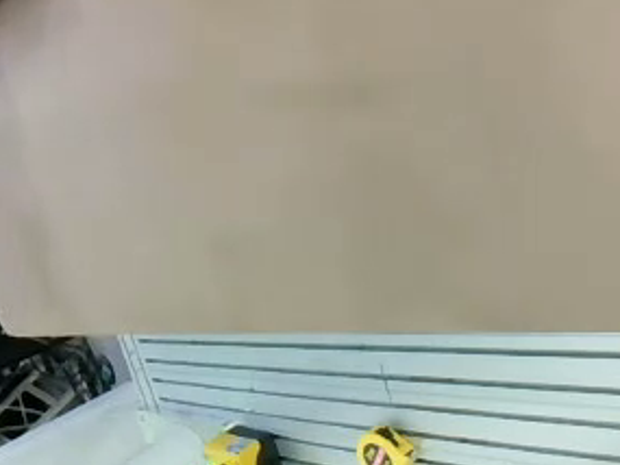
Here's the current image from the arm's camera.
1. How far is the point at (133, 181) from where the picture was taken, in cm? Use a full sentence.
The point at (133, 181) appears at a camera distance of 68 centimeters.
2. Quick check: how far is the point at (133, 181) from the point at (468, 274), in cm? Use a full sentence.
The straight-line distance between the point at (133, 181) and the point at (468, 274) is 34 centimeters.
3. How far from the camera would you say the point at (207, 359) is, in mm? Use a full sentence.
The point at (207, 359) lies at roughly 972 millimeters from the camera.
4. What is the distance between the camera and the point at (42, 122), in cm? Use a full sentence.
From the lens, the point at (42, 122) is about 77 centimeters away.
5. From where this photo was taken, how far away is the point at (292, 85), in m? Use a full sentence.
The point at (292, 85) is at a depth of 0.51 meters.
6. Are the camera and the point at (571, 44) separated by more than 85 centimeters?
nope
